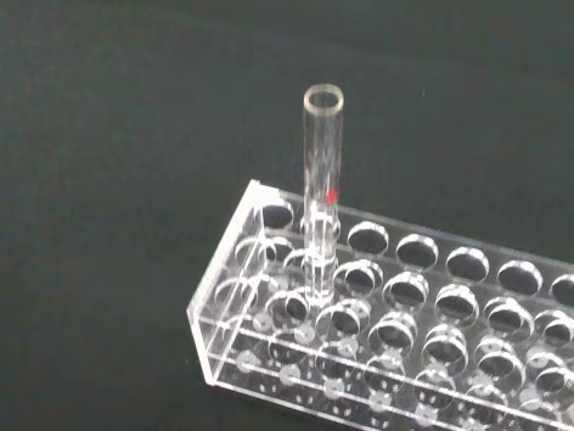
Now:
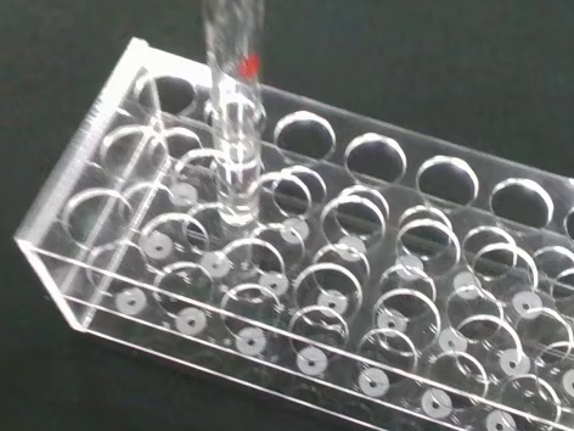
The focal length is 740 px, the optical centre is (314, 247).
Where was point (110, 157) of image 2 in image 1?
[238, 258]
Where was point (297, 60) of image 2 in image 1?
[355, 185]
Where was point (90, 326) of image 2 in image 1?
[219, 380]
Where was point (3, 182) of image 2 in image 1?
[151, 282]
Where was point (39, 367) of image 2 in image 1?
[184, 411]
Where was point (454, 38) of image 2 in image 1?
[472, 163]
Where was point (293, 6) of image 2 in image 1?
[350, 147]
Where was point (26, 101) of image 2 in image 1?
[163, 226]
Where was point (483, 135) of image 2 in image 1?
[498, 234]
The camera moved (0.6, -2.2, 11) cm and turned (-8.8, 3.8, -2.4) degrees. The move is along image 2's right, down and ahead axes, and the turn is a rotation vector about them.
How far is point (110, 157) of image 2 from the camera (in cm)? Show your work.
In image 1: (238, 258)
Lens distortion: small
With the camera's turn undone = (238, 258) rotated by (8.8, -3.8, 2.4) degrees = (189, 139)
Parallax in x = 189 - 110 = 79 px
Pixels from centre = 189 - 314 = -125 px
Depth = (focal length * move right - pixels from centre * move ahead) / parallax = (740 * 0.6 - (-125) * 11) / 79 = (444 - (-1375)) / 79 = 1819 / 79 = 23.0 cm
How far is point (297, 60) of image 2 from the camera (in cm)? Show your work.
In image 1: (355, 185)
Lens distortion: small
With the camera's turn undone = (355, 185) rotated by (8.8, -3.8, 2.4) degrees = (311, 69)
Parallax in x = 311 - 297 = 14 px
Pixels from centre = 311 - 314 = -3 px
Depth = (focal length * move right - pixels from centre * move ahead) / parallax = (740 * 0.6 - (-3) * 11) / 14 = (444 - (-33)) / 14 = 477 / 14 = 34.1 cm
